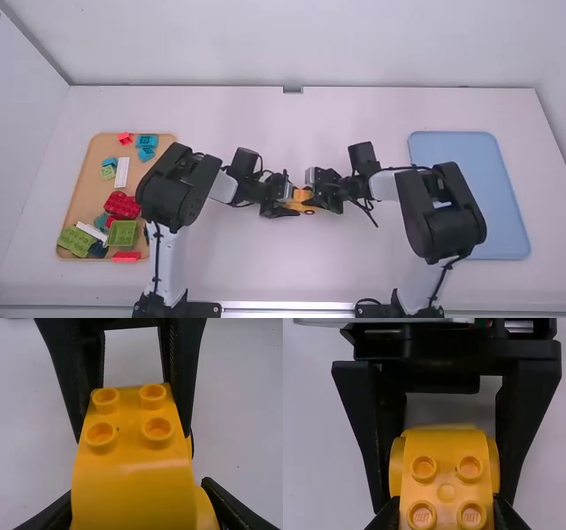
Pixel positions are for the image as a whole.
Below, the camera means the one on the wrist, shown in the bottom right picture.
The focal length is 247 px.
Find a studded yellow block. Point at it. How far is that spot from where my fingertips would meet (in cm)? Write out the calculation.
Where the fingertips would meet: pixel (446, 508), depth ~ 9.5 cm
Studded yellow block: pixel (446, 513), depth ~ 8.1 cm
Ahead = object depth - fingertip depth = 8.1 - 9.5 = -1.4 cm
Right of the fingertips ~ 0.0 cm
Down from the fingertips ~ -0.4 cm
Distance = sqrt(ahead**2 + right**2 + down**2) = sqrt((-1.4)**2 + 0.0**2 + (-0.4)**2) = 1.5 cm
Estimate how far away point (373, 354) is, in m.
0.111
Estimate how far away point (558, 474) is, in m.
0.148
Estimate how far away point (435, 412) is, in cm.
17.2
